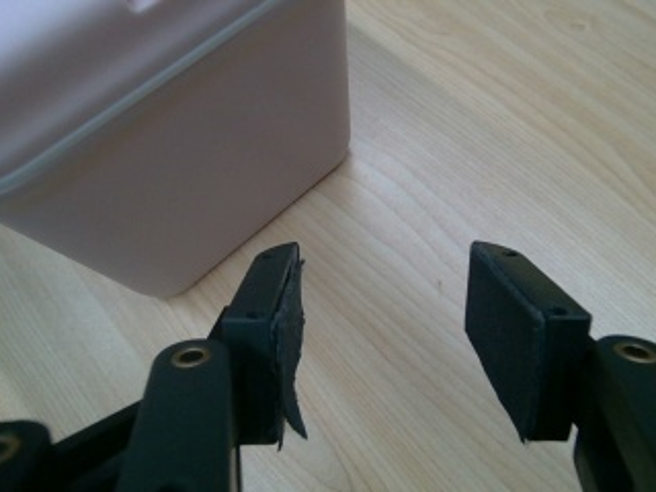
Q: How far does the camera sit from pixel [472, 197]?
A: 24.9cm
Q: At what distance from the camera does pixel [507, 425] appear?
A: 20.6cm
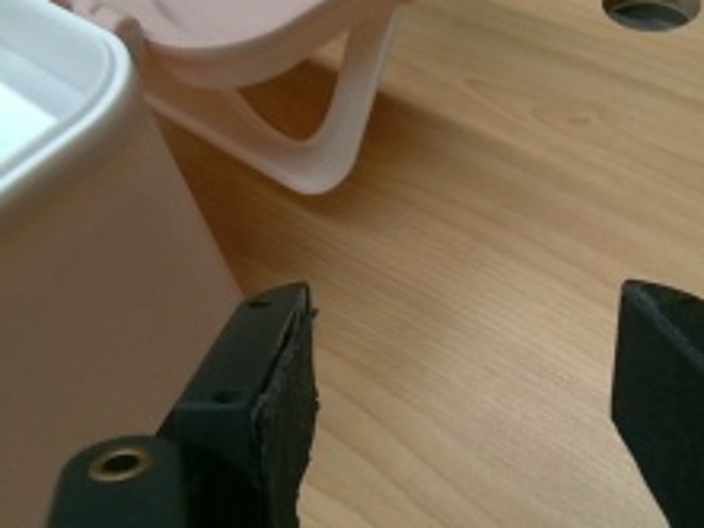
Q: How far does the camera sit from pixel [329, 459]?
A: 24.1cm
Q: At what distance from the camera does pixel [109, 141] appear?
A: 17.0cm
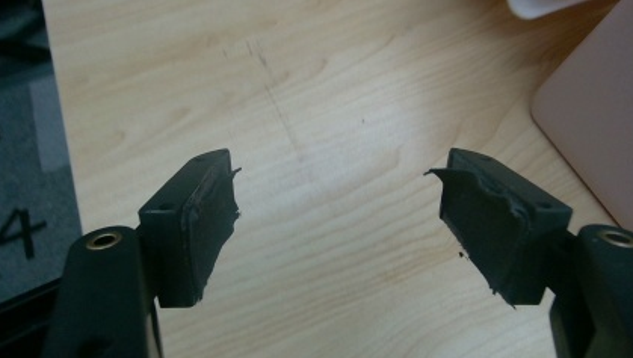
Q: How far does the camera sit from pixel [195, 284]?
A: 7.7cm
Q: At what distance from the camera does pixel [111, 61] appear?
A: 27.9cm
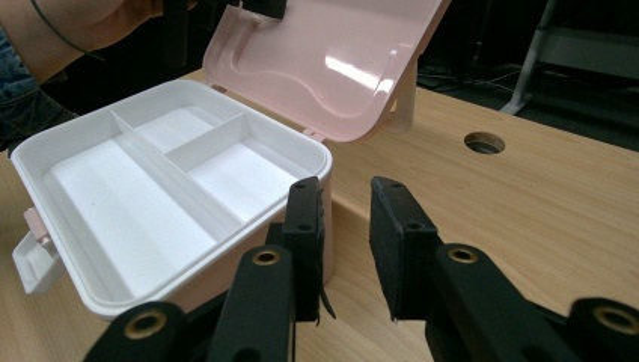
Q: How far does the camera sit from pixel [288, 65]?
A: 32.2cm
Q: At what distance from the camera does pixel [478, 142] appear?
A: 43.5cm
